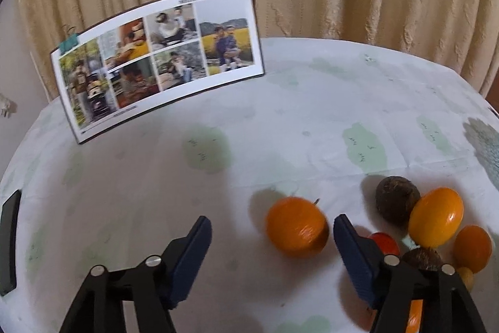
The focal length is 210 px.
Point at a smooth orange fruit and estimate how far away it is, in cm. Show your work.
Position in the image: (296, 225)
Endpoints: (277, 247), (317, 207)
Apparent size = √((317 - 277)² + (247 - 207)²) = 57 px
Actual size ≈ 3.2 cm
Depth = focal length · actual size / apparent size = 210 · 3.2 / 57 = 11.8 cm
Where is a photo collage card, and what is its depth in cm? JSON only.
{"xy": [163, 51], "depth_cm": 21.2}
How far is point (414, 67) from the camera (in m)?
0.359
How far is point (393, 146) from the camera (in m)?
0.196
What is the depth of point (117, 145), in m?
0.199
